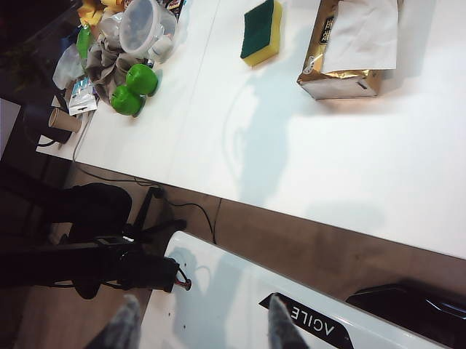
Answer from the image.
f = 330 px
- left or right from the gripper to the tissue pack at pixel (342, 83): right
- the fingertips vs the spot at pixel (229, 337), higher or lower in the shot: higher
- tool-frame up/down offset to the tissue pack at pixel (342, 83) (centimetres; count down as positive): 4.4
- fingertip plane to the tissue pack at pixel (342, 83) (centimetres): 36.6
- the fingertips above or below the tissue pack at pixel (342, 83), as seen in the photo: below
